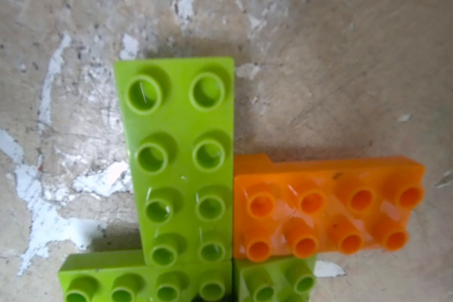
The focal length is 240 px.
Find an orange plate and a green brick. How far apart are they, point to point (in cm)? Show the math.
Orange plate: at (309, 208), depth ≈ 7.9 cm
Green brick: at (176, 94), depth ≈ 6.5 cm
Difference across the image ≈ 5.2 cm
Depth difference = 7.9 − 6.5 = 1.4 cm
Straight-line distance = √(difference across the image² + depth difference²) = √(5.2² + 1.4²) = 5.4 cm
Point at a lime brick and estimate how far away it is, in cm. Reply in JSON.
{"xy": [124, 296], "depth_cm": 9.0}
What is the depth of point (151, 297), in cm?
9.3
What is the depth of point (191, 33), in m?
0.077
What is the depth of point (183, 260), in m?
0.085
